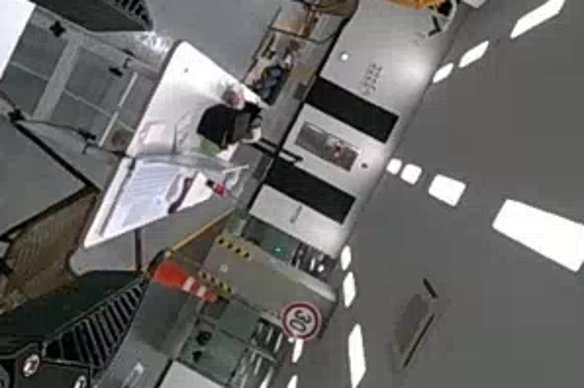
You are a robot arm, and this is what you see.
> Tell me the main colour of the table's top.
White
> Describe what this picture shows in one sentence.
A tilted view of an indoor workspace shows a white table with papers and other items on it, a traffic cone, a round speed-limit-style sign and rows of bright ceiling lights.
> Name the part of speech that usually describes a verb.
Adverb
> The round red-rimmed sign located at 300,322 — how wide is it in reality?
0.47 m
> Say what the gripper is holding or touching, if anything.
Nothing that can be clearly seen
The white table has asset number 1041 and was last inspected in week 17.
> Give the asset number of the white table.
1041
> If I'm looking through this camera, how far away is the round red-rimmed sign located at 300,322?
5.05 m
